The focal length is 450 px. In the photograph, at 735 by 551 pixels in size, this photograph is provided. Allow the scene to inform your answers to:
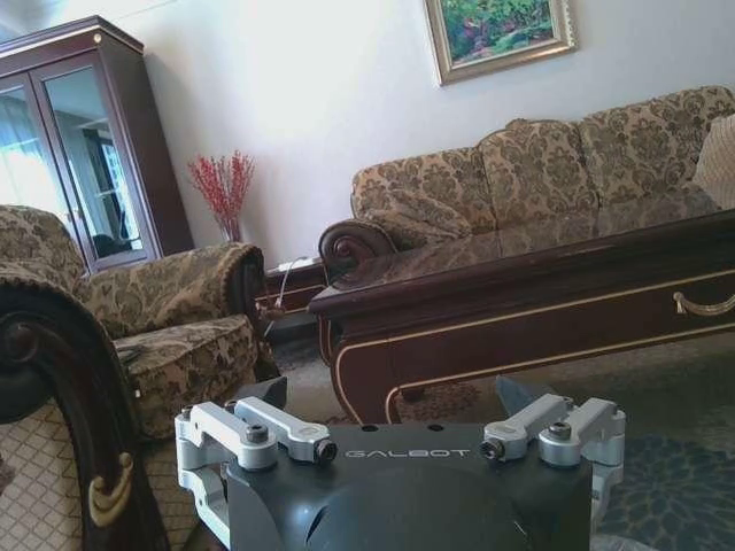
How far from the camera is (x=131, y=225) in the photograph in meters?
2.571

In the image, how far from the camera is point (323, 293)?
83.1 centimetres

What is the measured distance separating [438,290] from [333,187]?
2.117 meters

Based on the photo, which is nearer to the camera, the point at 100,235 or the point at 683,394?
the point at 683,394

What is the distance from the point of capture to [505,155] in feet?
7.867

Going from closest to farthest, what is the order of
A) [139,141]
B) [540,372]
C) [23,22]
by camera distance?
[540,372] → [139,141] → [23,22]

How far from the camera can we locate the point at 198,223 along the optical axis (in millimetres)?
2884

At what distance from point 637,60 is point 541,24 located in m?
0.571

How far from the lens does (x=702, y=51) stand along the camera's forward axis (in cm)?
246.0

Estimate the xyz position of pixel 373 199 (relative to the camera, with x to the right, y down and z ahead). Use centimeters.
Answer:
(2.0, -44.4, 245.2)

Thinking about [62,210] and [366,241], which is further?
[62,210]

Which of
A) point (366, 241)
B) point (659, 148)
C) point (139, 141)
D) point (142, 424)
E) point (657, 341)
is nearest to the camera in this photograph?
point (657, 341)

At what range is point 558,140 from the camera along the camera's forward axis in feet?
7.756

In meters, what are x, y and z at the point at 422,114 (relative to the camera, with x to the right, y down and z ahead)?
(0.306, -0.987, 2.666)

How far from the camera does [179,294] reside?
4.555ft

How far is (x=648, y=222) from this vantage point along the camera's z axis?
0.785 m

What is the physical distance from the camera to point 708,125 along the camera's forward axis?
221.5 cm

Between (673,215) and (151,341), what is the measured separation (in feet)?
3.704

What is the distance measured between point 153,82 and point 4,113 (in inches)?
32.44

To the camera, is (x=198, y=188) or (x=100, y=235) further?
(x=198, y=188)

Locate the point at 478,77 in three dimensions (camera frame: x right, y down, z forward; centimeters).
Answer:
(62.7, -118.3, 261.2)

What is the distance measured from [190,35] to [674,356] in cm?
300.8

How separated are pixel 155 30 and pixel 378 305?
2866 millimetres
